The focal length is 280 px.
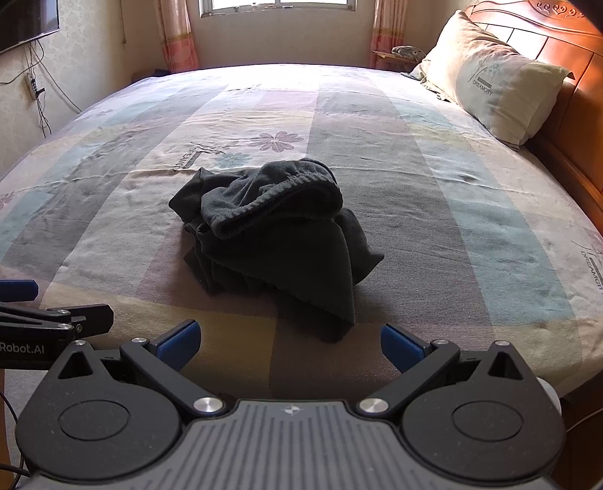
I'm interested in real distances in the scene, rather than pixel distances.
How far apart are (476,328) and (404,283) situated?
101 mm

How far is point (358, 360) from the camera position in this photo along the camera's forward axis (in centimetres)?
24.5

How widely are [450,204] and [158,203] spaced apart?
466 millimetres

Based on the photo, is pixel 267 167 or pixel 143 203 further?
pixel 143 203

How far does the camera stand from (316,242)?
248mm

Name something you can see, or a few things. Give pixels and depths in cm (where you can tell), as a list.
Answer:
- nightstand (394, 60): 144.8 cm
- curtained window (279, 5)

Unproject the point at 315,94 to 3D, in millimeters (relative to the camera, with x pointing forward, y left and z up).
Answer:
(788, -71, 535)

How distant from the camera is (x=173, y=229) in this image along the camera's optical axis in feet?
1.200

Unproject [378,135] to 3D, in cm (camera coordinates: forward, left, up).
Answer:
(56.1, -18.9, 27.8)

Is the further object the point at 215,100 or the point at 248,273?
the point at 215,100

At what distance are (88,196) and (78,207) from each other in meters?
0.033

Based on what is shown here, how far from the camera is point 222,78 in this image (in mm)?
1044

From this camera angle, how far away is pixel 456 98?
2.624 ft

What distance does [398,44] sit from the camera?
1.741 m

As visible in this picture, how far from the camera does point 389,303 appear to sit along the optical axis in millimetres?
284

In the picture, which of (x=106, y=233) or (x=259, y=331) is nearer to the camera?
(x=259, y=331)

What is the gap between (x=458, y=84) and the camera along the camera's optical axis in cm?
74.6

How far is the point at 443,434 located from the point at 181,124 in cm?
78.2
